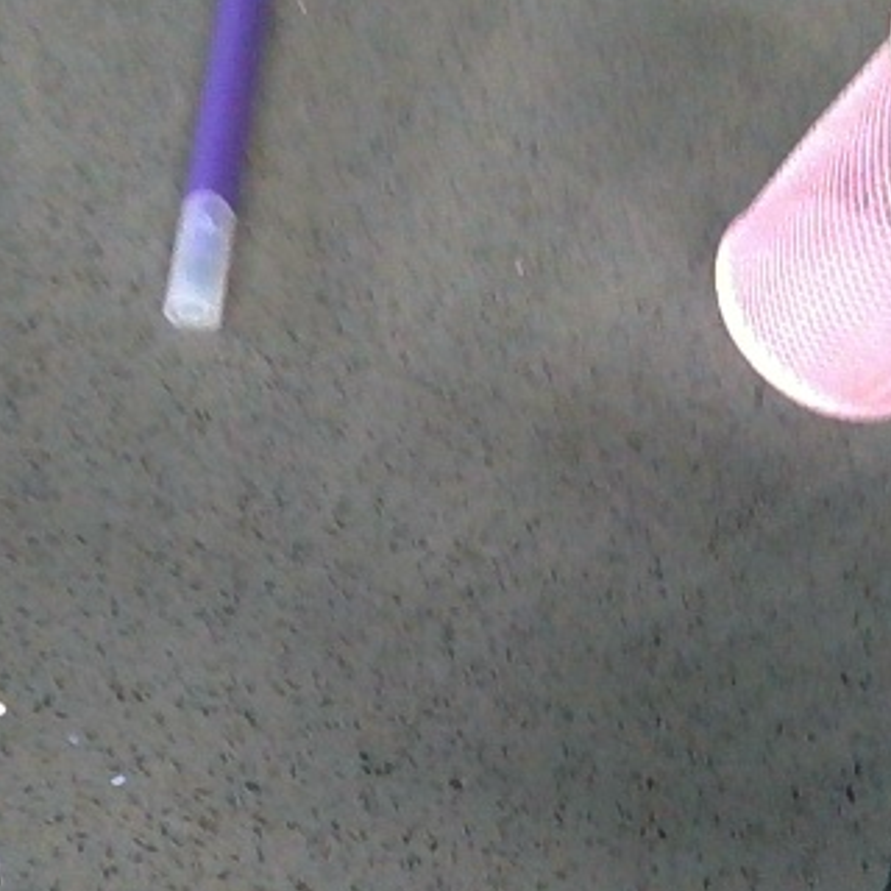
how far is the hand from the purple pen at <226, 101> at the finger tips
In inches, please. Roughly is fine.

approximately 11 inches

